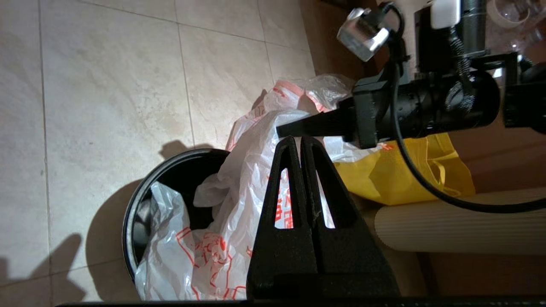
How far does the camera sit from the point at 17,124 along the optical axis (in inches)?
21.59

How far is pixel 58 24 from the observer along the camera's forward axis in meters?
0.64

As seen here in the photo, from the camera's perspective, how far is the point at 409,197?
797mm

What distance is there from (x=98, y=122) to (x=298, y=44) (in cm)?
75.5

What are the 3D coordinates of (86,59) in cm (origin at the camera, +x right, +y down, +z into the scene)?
(-43.9, -23.1, 65.5)

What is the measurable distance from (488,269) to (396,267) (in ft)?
0.86

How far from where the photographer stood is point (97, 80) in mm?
652

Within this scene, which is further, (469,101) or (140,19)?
(140,19)

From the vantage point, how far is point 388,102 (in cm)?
24.7

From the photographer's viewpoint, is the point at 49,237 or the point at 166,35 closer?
the point at 49,237

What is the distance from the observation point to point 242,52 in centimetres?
91.7

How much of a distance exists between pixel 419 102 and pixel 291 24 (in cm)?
96.3

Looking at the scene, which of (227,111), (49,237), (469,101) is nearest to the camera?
(469,101)

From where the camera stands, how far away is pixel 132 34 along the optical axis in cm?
73.4

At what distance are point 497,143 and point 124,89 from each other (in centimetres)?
108.1

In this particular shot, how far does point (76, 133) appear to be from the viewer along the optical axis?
1.964 ft

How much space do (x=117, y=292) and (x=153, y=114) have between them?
410 mm

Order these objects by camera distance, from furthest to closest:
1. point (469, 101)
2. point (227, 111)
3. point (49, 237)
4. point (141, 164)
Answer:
point (227, 111)
point (141, 164)
point (49, 237)
point (469, 101)

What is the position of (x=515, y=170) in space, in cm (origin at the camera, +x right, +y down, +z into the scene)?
(72.3, 4.2, 81.9)

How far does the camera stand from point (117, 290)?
569mm

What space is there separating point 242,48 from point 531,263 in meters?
1.05

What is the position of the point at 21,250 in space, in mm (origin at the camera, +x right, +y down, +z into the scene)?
(-461, 173, 509)

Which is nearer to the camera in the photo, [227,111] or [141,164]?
[141,164]
